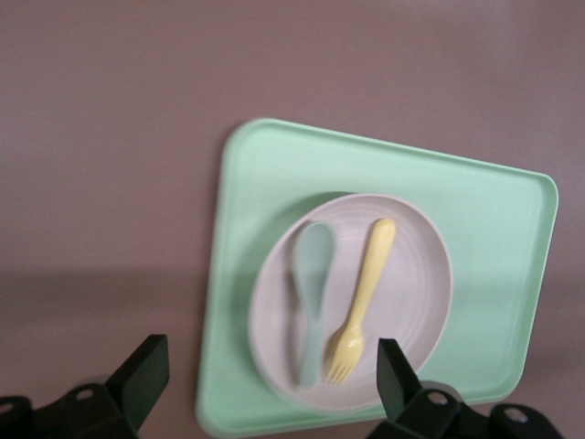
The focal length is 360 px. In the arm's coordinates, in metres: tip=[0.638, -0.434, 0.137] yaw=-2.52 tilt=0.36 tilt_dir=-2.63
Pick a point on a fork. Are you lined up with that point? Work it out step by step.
Fork: pixel (348, 338)
Going straight down, the gripper lands at: (227, 284)
Gap right in the image ≈ 0.102 m
Gap up in the image ≈ -0.060 m
Image right, in the arm's axes = (cos(yaw), sin(yaw)) = (cos(-2.52), sin(-2.52)) = (-0.813, -0.582)
Image up, in the arm's axes = (-sin(yaw), cos(yaw)) = (0.582, -0.813)
Move = gap right × image right + gap up × image up = 0.102 × (-0.813, -0.582) + (-0.060) × (0.582, -0.813) = (-0.118, -0.011) m
New position = tip + move = (0.638, -0.434) + (-0.118, -0.011) = (0.520, -0.445) m
Distance to move = √((-0.118)² + (-0.011)²) = 0.119 m
Lined up (within 0.02 m)? 0.119 ≥ 0.02, so no
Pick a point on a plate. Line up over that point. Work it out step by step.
Plate: pixel (409, 306)
Going straight down, the gripper lands at: (227, 284)
Gap right in the image ≈ 0.172 m
Gap up in the image ≈ -0.043 m
Image right, in the arm's axes = (cos(yaw), sin(yaw)) = (cos(-2.52), sin(-2.52)) = (-0.813, -0.582)
Image up, in the arm's axes = (-sin(yaw), cos(yaw)) = (0.582, -0.813)
Move = gap right × image right + gap up × image up = 0.172 × (-0.813, -0.582) + (-0.043) × (0.582, -0.813) = (-0.165, -0.065) m
New position = tip + move = (0.638, -0.434) + (-0.165, -0.065) = (0.473, -0.499) m
Distance to move = √((-0.165)² + (-0.065)²) = 0.177 m
Lined up before moving (within 0.02 m)? 0.177 ≥ 0.02, so no
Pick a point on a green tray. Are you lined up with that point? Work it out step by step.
Green tray: pixel (492, 212)
Going straight down, the gripper lands at: (227, 284)
Gap right in the image ≈ 0.283 m
Gap up in the image ≈ 0.042 m
Image right, in the arm's axes = (cos(yaw), sin(yaw)) = (cos(-2.52), sin(-2.52)) = (-0.813, -0.582)
Image up, in the arm's axes = (-sin(yaw), cos(yaw)) = (0.582, -0.813)
Move = gap right × image right + gap up × image up = 0.283 × (-0.813, -0.582) + 0.042 × (0.582, -0.813) = (-0.206, -0.199) m
New position = tip + move = (0.638, -0.434) + (-0.206, -0.199) = (0.432, -0.633) m
Distance to move = √((-0.206)² + (-0.199)²) = 0.286 m
Lined up (within 0.02 m)? 0.286 ≥ 0.02, so no
